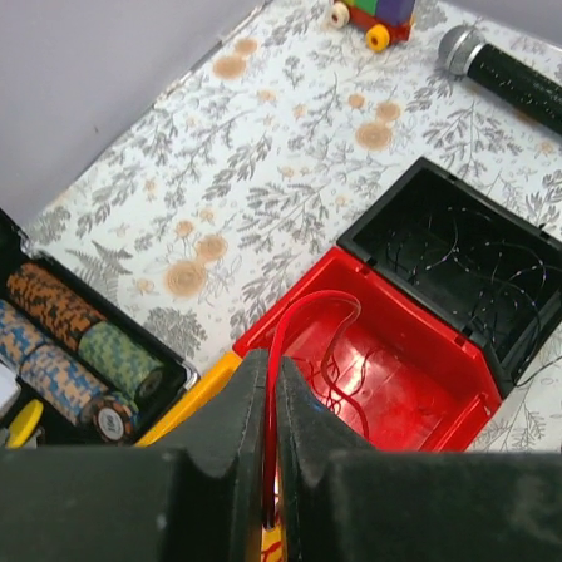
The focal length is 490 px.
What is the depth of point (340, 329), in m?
0.442
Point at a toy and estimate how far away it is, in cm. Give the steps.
Pixel: (388, 19)
Edges: (333, 26), (412, 26)
Size in pixels = 412 - 333 = 79 px
True size ≈ 9.8 cm
Depth = focal length × true size / size in pixels = 490 × 9.8 / 79 = 60.8 cm
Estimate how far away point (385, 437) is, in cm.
41.0
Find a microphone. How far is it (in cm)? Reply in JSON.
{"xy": [538, 97], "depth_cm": 52.0}
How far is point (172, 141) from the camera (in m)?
0.555
